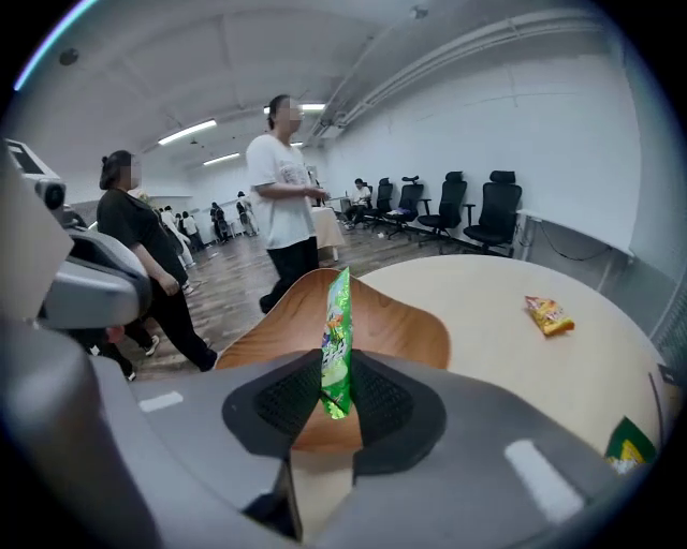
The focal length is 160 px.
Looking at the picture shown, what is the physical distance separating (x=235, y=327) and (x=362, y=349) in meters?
1.589

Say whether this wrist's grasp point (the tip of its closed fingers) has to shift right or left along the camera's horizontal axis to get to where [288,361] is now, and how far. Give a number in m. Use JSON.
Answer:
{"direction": "left", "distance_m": 0.022}

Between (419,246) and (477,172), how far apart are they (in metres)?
1.382

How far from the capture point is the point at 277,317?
0.796ft

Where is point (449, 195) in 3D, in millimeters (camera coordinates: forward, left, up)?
(2033, -1625, 1112)

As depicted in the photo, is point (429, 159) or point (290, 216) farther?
point (429, 159)

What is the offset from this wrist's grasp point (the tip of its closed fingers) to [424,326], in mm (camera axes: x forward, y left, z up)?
(63, -104, -12)

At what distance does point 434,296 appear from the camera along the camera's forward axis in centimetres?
31.9

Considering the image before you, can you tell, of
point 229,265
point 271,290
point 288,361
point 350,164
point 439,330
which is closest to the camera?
point 288,361

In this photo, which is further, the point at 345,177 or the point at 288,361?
the point at 345,177

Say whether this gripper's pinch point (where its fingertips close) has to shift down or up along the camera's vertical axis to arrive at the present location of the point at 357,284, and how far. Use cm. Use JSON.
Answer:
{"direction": "up", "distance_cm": 2.8}

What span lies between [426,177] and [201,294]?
4118mm

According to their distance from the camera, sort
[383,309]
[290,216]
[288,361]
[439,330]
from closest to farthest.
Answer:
[288,361]
[439,330]
[383,309]
[290,216]

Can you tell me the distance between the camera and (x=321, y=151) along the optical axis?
5057mm

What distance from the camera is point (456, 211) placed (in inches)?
76.42

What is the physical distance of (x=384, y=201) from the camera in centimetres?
327.8

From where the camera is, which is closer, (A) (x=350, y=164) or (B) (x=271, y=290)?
(B) (x=271, y=290)

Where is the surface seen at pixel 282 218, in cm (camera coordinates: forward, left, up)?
(88.2, 33.1, 29.9)

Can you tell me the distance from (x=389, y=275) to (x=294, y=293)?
0.860ft

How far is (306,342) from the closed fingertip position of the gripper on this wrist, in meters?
0.155

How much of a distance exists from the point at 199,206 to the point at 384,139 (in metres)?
5.971

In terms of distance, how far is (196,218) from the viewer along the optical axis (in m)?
4.348

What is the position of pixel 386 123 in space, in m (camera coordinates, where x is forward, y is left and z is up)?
(2.642, -0.975, 3.065)

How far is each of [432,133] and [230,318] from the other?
381.8 cm

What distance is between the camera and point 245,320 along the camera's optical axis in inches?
56.56

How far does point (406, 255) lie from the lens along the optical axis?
217.2cm

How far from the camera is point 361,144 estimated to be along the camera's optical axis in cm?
357.8
